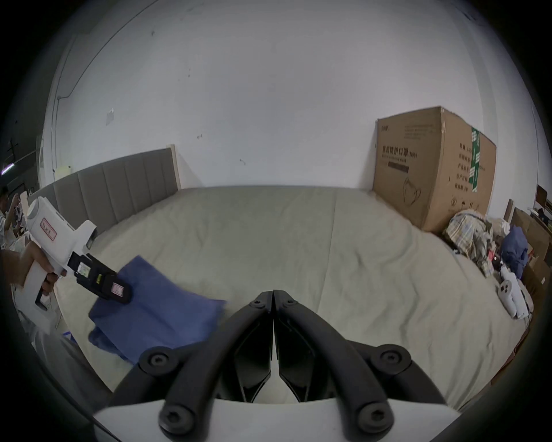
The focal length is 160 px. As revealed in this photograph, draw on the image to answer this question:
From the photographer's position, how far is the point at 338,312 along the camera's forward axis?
0.252m

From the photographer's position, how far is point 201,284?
0.319 m

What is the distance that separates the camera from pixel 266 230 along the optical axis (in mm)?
532

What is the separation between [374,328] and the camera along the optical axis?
0.685 feet

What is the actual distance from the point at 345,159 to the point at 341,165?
0.155 feet

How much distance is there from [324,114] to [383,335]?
1.121 m

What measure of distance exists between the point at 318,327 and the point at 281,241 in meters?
0.405

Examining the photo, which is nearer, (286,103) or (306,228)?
(306,228)

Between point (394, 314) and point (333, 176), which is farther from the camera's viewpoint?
point (333, 176)

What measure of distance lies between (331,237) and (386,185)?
645mm

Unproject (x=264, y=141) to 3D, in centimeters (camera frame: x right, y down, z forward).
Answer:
(-7.5, -53.5, 101.0)

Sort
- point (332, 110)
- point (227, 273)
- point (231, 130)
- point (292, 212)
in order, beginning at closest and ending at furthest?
point (227, 273) → point (292, 212) → point (332, 110) → point (231, 130)

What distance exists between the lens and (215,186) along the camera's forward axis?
1196mm

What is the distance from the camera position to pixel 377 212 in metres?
0.648

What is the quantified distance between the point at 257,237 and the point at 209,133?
3.193 ft

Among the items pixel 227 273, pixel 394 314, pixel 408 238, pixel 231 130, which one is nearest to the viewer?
pixel 394 314

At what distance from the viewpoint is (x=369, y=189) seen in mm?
1016

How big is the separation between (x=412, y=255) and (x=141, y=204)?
1354 millimetres

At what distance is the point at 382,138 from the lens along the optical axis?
0.806 m

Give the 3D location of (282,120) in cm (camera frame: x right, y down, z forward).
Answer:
(3.9, -65.8, 93.3)

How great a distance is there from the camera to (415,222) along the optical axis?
1.763 ft

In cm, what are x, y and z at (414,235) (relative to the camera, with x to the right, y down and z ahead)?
(50.6, 5.2, 45.7)
